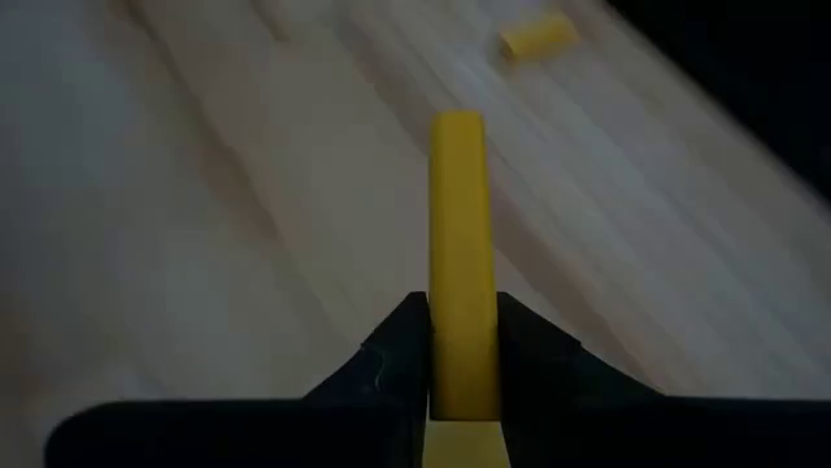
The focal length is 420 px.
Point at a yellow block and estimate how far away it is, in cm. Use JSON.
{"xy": [462, 294], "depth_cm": 8.7}
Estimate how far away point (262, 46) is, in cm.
30.9
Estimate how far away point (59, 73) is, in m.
0.27
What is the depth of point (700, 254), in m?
0.30
